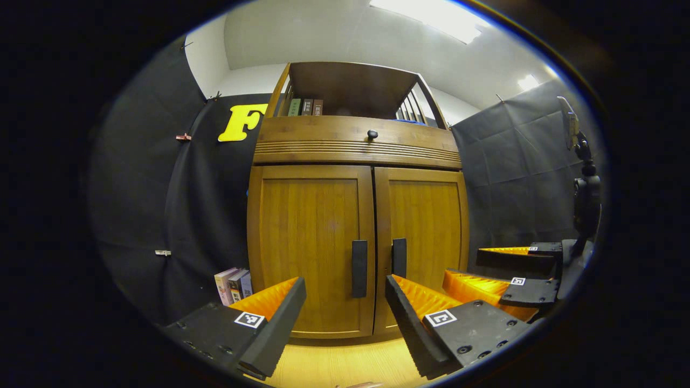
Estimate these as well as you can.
**Question:** Estimate the camera's range to the spot at (285, 138). (in cm) Reply in plain English.
**Answer:** About 38.9 cm.

**Question:** Work out how far the spot at (236, 216) is from the camera's viewpoint. (in cm) Reply in plain English.
**Answer:** Around 70.5 cm.

**Question:** The spot at (408, 222) is how far from the camera in cm? Reply in plain English.
**Answer:** Around 37.6 cm.

**Question:** ok so the spot at (422, 301) and the spot at (387, 75), which one is further away from the camera in this shot
Reply in plain English.
**Answer:** My answer is the spot at (387, 75).

